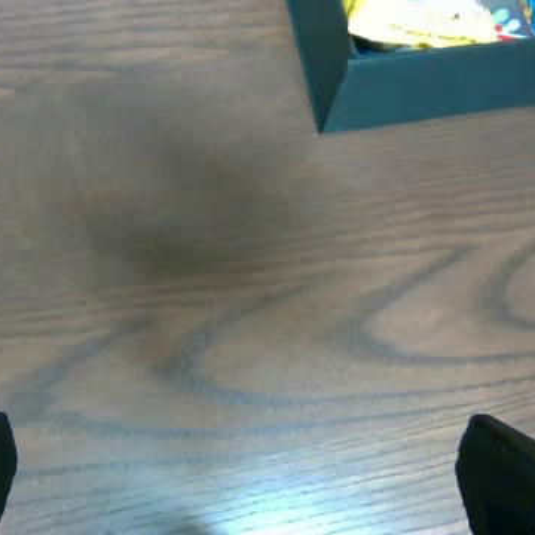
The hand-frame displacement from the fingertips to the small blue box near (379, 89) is 8.9 centimetres to the right, 4.1 centimetres up and 23.9 centimetres forward.
